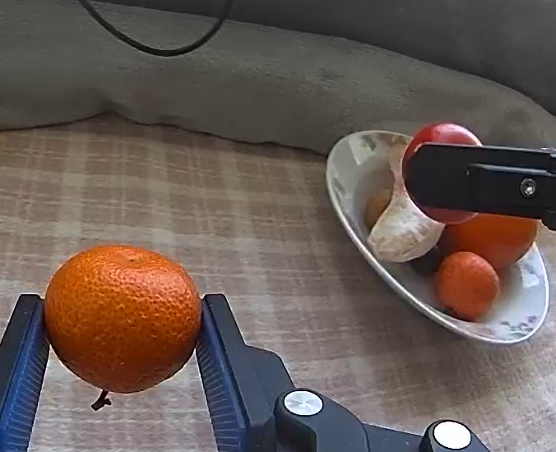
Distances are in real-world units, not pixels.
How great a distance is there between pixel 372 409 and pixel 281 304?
72 millimetres

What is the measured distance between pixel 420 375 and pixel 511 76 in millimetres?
326

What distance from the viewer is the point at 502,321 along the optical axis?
0.29 metres

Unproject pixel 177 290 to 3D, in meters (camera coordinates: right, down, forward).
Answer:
(-0.022, 0.014, 0.108)

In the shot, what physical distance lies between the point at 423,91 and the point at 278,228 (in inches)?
7.26

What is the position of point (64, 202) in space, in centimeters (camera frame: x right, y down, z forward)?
(-10.9, -1.1, 24.4)

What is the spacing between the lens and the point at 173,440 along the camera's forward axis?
185 mm

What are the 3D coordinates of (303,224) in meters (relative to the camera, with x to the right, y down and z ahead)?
(0.015, -0.001, 0.310)

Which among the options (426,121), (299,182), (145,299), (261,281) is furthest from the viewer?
(426,121)

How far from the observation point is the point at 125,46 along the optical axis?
267 mm

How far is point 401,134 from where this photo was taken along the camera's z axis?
0.37 m

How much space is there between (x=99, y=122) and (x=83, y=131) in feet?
0.05

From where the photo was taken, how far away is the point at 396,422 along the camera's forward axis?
0.23 metres

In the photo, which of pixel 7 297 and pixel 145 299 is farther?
pixel 7 297

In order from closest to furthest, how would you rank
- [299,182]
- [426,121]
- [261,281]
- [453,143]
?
[453,143] → [261,281] → [299,182] → [426,121]

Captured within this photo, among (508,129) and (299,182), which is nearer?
(299,182)

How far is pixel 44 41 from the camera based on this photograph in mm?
251

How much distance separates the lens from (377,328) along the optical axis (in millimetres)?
274

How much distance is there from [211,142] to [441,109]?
200mm

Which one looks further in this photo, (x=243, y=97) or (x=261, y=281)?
(x=243, y=97)

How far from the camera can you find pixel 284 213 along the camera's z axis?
31.1 cm

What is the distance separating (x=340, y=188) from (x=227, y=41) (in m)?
0.11

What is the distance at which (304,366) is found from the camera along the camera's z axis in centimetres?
23.8
